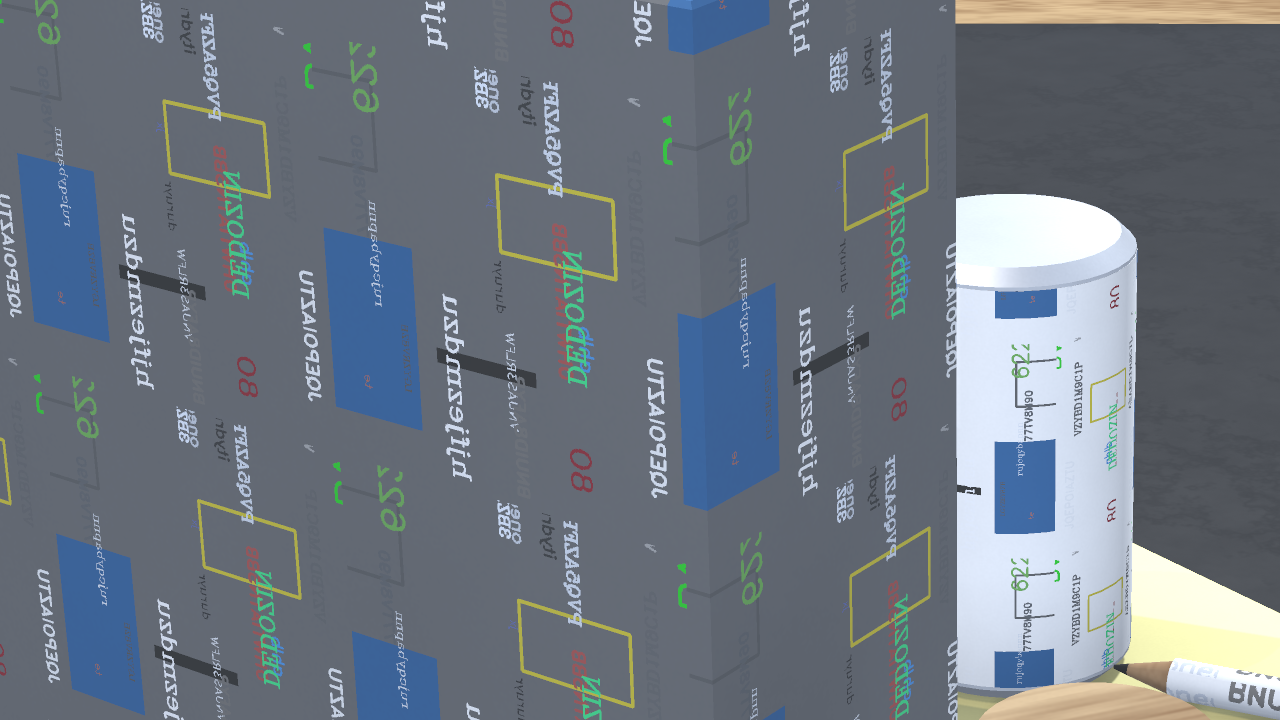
- the can at (1043,441) vs pixel (384,198) farther: the can at (1043,441)
- distance between the can at (1043,441) and pixel (384,198): 48.0 centimetres
- pixel (1028,489) depth value: 93.2 centimetres
- which farther pixel (1192,358) or pixel (84,158): pixel (1192,358)
